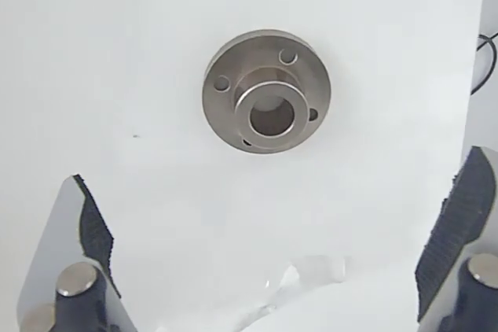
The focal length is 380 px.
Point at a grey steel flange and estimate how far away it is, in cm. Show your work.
Position in the image: (265, 81)
Endpoints: (203, 91), (330, 91)
Span in pixels = 330 - 203 = 127 px
True span ≈ 5.3 cm
Distance = focal length × true span / span in pixels = 380 × 5.3 / 127 = 15.9 cm
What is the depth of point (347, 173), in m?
0.20
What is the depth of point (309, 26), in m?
0.15
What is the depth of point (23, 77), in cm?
14.8
